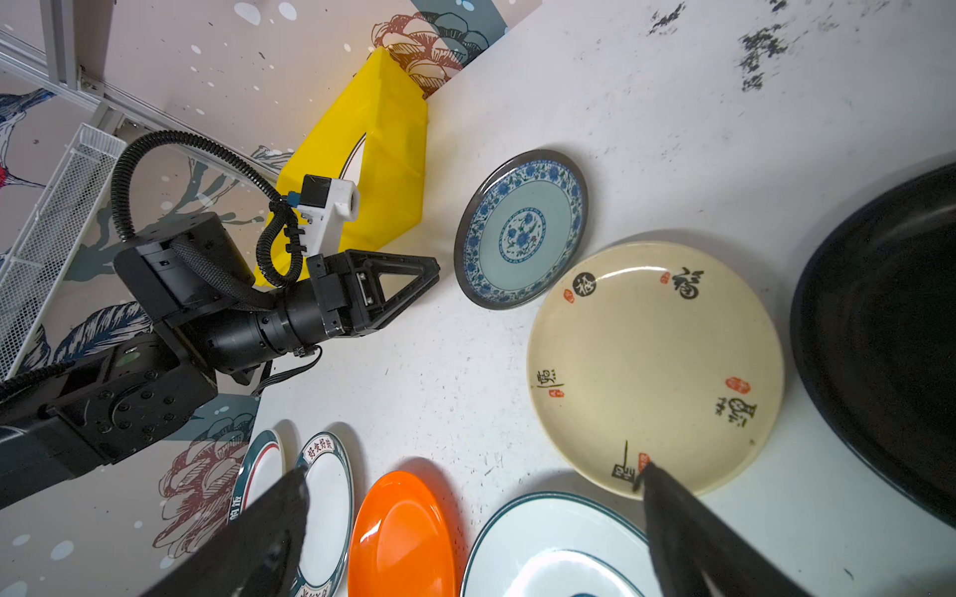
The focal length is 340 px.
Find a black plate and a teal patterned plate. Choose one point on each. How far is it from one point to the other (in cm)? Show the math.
Black plate: pixel (874, 301), depth: about 15.6 cm
Teal patterned plate: pixel (526, 214), depth: about 33.0 cm
Difference in the image plane: about 15.7 cm
Depth difference = 33.0 - 15.6 = 17.4 cm
Total distance = sqrt(difference in the image plane^2 + depth difference^2) = sqrt(15.7^2 + 17.4^2) = 23.4 cm
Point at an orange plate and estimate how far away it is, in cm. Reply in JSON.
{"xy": [400, 554], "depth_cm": 31.6}
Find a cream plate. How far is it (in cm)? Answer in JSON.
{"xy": [655, 359], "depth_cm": 22.0}
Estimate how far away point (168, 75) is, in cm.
58.4
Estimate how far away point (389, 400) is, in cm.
39.7
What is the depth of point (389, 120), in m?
0.445
